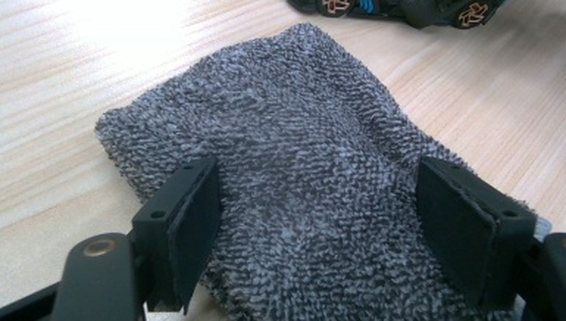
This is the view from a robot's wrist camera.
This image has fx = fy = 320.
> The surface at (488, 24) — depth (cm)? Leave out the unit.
21.6
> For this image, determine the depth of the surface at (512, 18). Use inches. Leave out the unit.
8.9
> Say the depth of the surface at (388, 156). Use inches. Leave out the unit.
4.6
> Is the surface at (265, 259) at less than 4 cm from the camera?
No
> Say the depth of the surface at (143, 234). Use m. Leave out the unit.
0.065
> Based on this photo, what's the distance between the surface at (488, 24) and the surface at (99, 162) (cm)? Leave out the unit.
25.0
